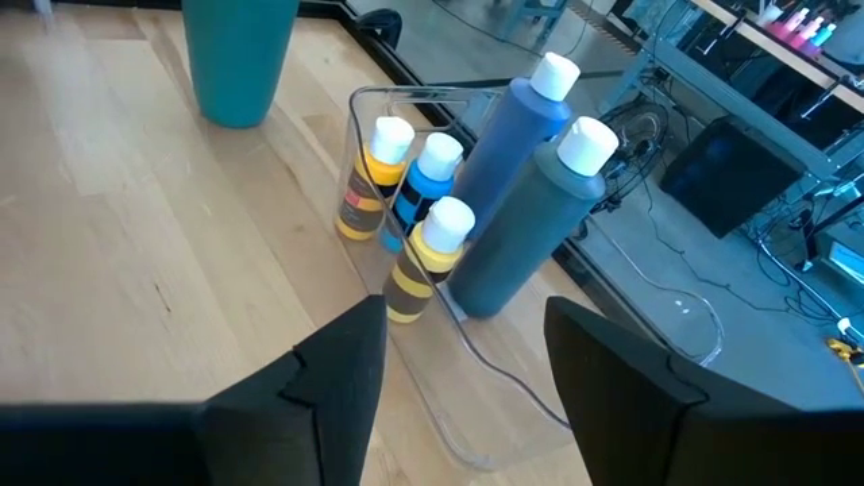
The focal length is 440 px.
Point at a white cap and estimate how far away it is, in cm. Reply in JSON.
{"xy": [556, 73], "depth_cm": 29.5}
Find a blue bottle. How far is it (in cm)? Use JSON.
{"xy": [427, 184], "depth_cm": 30.5}
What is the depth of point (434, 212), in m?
0.254
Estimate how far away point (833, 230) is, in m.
2.644
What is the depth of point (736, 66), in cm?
239.1
